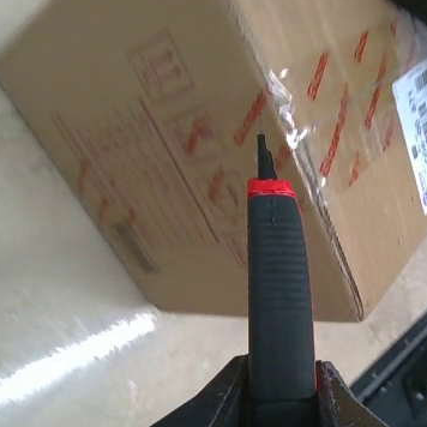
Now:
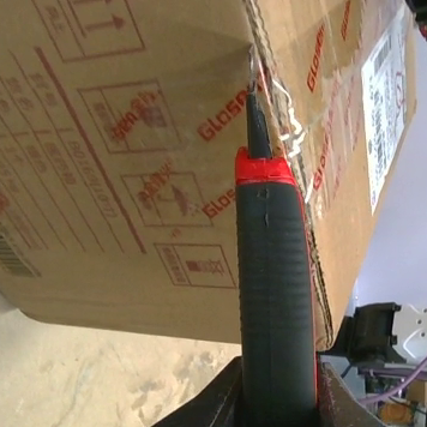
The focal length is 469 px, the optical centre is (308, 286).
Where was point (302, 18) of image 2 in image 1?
[301, 47]
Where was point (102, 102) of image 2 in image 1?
[177, 127]
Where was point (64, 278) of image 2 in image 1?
[174, 272]
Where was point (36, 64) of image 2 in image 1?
[140, 109]
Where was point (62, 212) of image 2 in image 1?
[166, 216]
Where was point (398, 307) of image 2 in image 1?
out of view
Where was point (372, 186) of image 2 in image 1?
[422, 187]
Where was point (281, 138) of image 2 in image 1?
[287, 136]
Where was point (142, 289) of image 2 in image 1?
[221, 275]
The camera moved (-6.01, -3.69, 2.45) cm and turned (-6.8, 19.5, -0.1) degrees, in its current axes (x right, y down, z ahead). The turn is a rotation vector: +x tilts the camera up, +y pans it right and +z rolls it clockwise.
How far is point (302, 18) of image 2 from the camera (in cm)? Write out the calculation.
Same point in image 1: (301, 47)
Lens distortion: small
Without the rotation = (301, 47) rotated by (6.8, -19.5, 0.1) degrees = (127, -49)
Shift in x = 127 - 302 = -175 px
Pixels from centre = 127 - 308 = -181 px
Depth = (focal length × move right - pixels from centre × move ahead) / shift = (469 × (-6.01) - (-181) × 2.45) / (-175) = (-2818.69 - (-443.45)) / (-175) = -2375.24 / (-175) = 13.6 cm
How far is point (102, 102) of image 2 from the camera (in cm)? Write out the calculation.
Same point in image 1: (177, 127)
Lens distortion: small
Without the rotation = (177, 127) rotated by (6.8, -19.5, 0.1) degrees = (-36, 24)
Shift in x = -36 - 102 = -138 px
Pixels from centre = -36 - 308 = -344 px
Depth = (focal length × move right - pixels from centre × move ahead) / shift = (469 × (-6.01) - (-344) × 2.45) / (-138) = (-2818.69 - (-842.8)) / (-138) = -1975.89 / (-138) = 14.3 cm
